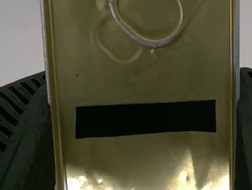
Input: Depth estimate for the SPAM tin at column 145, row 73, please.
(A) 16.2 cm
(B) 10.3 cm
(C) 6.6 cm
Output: (B)
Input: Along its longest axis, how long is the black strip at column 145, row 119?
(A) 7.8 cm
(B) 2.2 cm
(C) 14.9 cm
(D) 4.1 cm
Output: (D)
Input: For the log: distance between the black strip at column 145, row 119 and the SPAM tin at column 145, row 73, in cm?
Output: 1.4 cm
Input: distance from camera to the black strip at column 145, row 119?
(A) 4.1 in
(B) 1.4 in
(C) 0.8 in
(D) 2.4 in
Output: (A)
